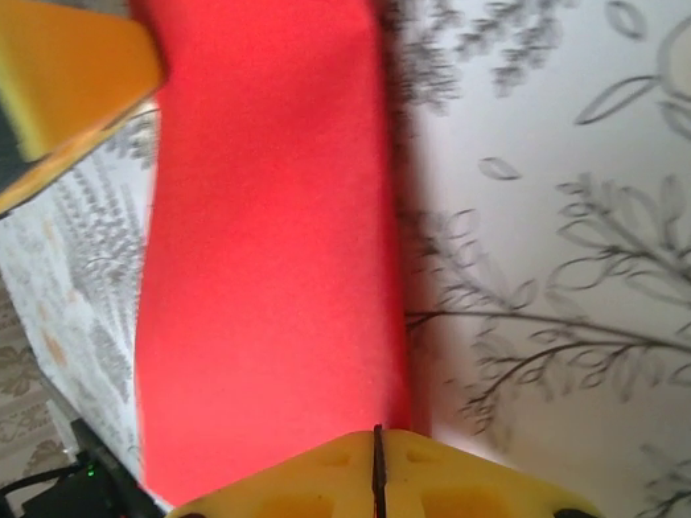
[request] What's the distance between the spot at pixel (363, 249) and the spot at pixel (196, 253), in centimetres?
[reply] Somewhere around 6.1 centimetres.
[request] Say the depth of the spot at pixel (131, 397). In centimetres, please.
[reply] The camera is 30.3 centimetres from the spot at pixel (131, 397).
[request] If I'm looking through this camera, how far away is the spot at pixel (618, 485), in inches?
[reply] Roughly 2.9 inches.
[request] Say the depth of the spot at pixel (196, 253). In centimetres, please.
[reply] That's 13.8 centimetres.
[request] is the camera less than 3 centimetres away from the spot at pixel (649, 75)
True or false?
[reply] False.
